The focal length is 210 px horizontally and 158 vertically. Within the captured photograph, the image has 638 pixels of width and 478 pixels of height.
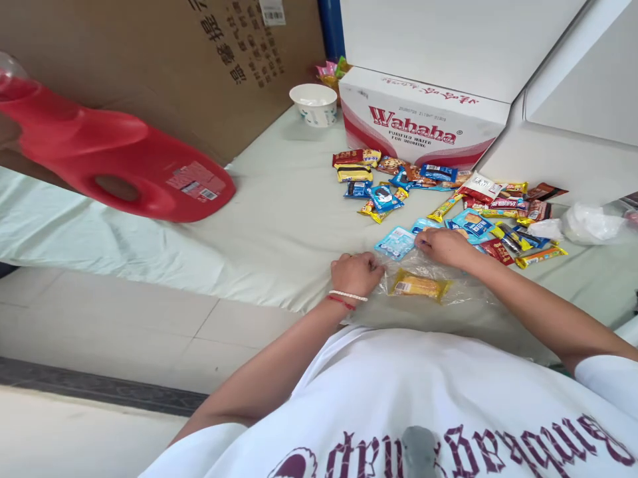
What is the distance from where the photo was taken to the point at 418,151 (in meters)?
0.469

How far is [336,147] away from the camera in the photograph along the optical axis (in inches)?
23.78

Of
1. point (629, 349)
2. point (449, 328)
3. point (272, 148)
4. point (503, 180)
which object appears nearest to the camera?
point (629, 349)

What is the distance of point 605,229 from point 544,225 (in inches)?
7.37

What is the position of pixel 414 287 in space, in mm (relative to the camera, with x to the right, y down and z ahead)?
(169, 120, 353)

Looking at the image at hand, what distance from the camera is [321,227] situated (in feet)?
1.612

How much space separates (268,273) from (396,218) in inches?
11.90

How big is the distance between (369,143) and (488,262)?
0.471 m

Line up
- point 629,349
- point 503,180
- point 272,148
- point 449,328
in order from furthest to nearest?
point 272,148, point 503,180, point 449,328, point 629,349

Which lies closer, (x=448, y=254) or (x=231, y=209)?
(x=448, y=254)

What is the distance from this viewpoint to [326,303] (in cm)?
34.5

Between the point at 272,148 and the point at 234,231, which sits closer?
the point at 234,231

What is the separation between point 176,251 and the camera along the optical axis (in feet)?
1.787

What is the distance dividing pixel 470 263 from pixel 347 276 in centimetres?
20.3

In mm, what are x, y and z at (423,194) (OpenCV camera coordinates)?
(252, -148, 474)

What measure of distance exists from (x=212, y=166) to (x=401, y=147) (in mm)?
395

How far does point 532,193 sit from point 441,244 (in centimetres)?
35.2

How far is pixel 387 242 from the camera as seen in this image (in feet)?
1.426

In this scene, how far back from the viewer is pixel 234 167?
60.9 centimetres

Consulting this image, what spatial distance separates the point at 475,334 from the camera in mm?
322

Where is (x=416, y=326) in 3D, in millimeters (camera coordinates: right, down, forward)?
(176, 221, 361)

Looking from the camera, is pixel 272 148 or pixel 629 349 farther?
pixel 272 148

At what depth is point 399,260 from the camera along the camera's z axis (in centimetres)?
41.7
